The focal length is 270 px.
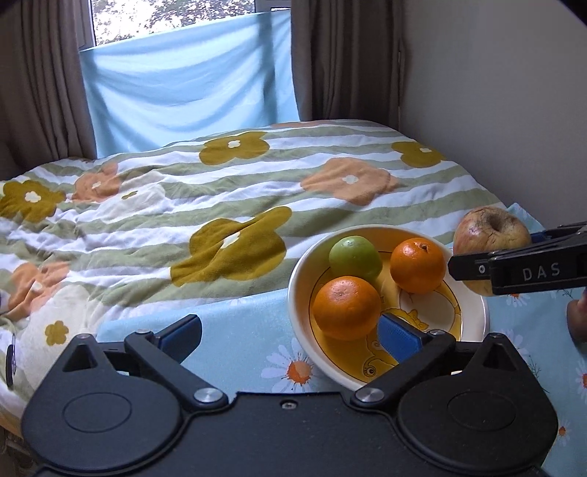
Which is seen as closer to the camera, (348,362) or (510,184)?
(348,362)

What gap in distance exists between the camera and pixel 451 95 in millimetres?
880

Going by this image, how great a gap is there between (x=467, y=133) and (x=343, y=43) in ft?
2.420

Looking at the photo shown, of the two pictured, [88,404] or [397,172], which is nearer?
[88,404]

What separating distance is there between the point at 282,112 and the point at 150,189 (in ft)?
3.082

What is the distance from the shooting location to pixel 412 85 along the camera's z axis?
42.75 inches

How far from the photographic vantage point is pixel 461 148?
95.0 centimetres

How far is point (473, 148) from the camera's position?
88.5 centimetres

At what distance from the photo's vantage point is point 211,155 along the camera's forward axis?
940mm

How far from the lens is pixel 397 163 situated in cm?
88.1

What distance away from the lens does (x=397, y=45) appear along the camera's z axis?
3.260ft

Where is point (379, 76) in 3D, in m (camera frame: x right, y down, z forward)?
(0.483, -0.952, 1.175)

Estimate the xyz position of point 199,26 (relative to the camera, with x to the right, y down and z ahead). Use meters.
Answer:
(-0.447, -1.130, 0.948)

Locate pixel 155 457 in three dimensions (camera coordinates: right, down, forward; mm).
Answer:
(-27, 41, 39)

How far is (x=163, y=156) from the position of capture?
37.25 inches

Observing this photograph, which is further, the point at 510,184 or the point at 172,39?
the point at 172,39

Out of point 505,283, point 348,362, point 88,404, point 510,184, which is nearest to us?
point 88,404

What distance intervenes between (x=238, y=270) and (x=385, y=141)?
861 millimetres

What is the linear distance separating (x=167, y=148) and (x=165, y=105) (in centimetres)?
39.7

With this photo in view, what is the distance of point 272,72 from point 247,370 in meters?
1.470

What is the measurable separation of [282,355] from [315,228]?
0.426 m

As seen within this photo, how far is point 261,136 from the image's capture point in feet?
3.314

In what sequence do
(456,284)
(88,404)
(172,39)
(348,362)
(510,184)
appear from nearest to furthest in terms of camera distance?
(88,404) < (348,362) < (456,284) < (510,184) < (172,39)
